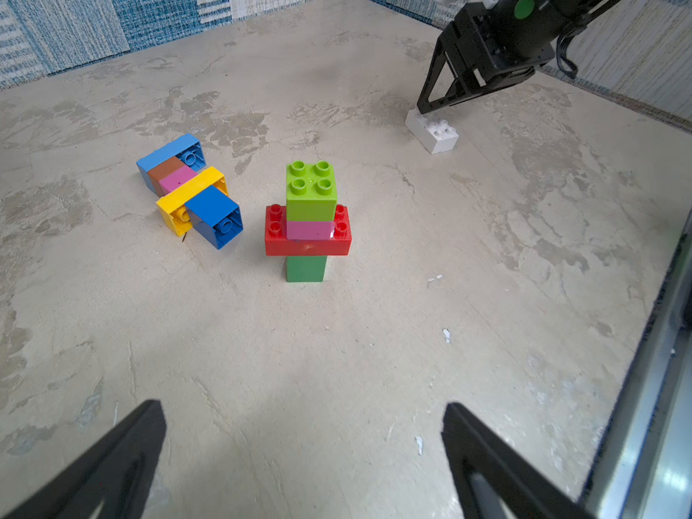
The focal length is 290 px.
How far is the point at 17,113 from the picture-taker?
1.022 ft

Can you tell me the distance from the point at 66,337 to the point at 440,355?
11.12 inches

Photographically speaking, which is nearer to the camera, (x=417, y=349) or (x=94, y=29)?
(x=417, y=349)

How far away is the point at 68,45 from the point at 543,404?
0.706m

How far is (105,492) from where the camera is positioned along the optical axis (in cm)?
6.3

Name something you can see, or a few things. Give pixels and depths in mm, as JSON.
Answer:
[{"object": "green brick", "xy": [306, 269], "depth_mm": 235}]

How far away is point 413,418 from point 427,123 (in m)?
0.310

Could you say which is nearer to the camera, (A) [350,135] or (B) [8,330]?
(B) [8,330]

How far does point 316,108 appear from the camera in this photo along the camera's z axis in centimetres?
38.6

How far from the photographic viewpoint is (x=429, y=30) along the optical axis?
58.3 cm

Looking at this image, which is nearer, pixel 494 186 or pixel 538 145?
pixel 494 186

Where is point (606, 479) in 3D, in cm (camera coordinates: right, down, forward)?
(16.0, 12.8, 20.9)

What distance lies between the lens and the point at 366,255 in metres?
0.274

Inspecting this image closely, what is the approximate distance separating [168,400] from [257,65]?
45.2 cm

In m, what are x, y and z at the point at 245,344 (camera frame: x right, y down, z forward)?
(-0.077, 0.060, 0.212)

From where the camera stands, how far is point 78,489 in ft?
0.182

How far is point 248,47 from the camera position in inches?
18.39

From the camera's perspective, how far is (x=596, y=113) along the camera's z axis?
0.473 m
